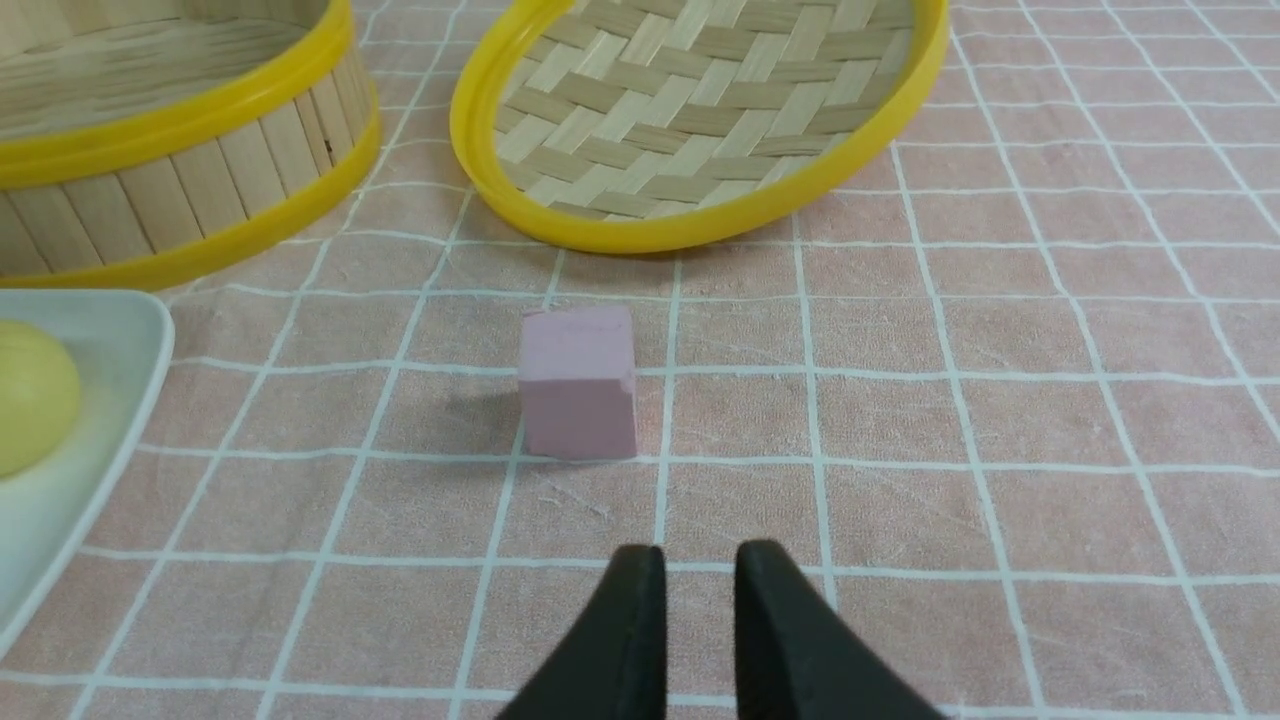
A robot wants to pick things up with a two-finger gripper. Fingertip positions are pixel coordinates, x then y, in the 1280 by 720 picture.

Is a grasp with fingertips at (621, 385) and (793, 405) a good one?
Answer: No

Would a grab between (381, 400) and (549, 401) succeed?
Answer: No

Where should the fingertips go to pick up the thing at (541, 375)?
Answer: [[500, 407], [671, 400]]

